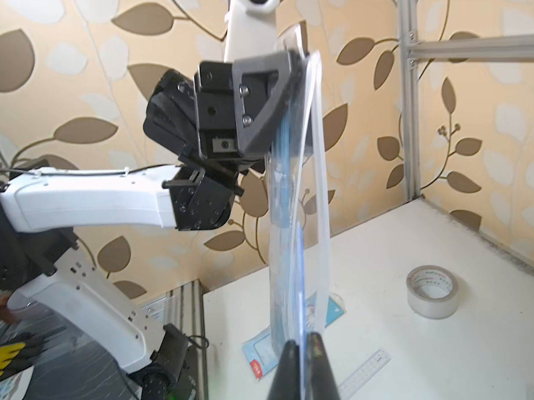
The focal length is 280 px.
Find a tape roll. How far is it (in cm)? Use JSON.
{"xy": [431, 282], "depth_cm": 60.8}
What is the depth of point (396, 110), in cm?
85.4
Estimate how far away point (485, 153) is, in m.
0.67
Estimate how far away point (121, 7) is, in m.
0.56
